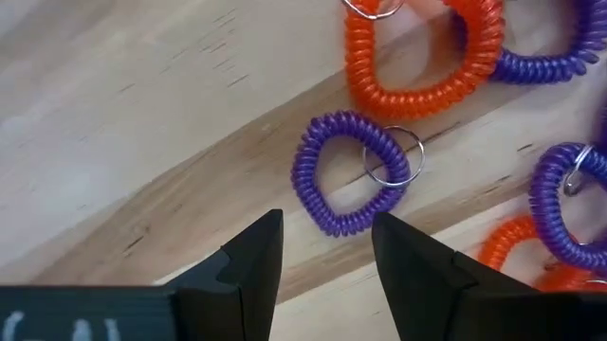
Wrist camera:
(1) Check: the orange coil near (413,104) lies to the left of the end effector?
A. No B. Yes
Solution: A
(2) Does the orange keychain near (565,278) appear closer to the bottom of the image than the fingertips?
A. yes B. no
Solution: A
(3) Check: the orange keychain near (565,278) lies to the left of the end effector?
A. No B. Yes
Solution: A
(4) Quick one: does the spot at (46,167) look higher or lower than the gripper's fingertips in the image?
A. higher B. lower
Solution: A
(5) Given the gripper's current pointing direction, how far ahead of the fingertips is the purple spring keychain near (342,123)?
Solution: 1.9 cm
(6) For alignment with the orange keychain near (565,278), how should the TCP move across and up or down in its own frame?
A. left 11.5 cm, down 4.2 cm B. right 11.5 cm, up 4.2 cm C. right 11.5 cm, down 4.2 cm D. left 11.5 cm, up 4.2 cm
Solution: C
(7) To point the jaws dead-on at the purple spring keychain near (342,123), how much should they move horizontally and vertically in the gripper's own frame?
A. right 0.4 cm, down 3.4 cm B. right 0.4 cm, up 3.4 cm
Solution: B
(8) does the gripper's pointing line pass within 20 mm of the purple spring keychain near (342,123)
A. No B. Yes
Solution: A
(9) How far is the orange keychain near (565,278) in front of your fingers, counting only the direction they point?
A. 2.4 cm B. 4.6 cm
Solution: A
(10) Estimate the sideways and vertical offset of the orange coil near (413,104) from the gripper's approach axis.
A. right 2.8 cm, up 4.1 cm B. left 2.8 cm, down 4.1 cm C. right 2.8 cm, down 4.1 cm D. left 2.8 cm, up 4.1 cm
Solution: A
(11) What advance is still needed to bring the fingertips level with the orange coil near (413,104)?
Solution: 1.5 cm
